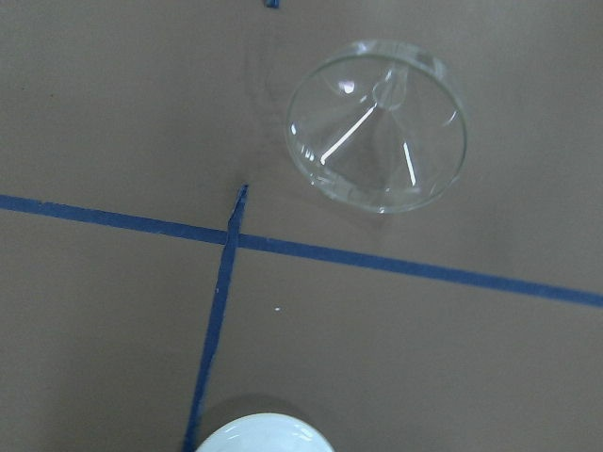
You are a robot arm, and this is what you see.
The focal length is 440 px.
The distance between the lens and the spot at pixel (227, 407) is 11.7 inches.
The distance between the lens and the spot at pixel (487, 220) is 12.8 inches.
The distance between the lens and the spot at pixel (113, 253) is 11.9 inches.
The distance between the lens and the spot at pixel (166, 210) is 12.1 inches.
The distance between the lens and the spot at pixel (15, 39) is 12.3 inches.
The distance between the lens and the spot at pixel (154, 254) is 11.9 inches.
